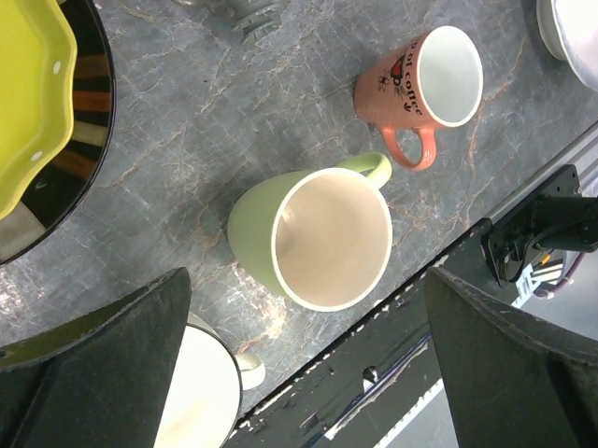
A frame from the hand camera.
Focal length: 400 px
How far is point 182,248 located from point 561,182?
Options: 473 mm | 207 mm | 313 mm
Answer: 473 mm
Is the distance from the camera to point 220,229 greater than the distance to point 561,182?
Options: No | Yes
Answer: No
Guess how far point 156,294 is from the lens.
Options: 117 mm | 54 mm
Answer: 117 mm
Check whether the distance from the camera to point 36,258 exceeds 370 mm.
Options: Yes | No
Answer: No
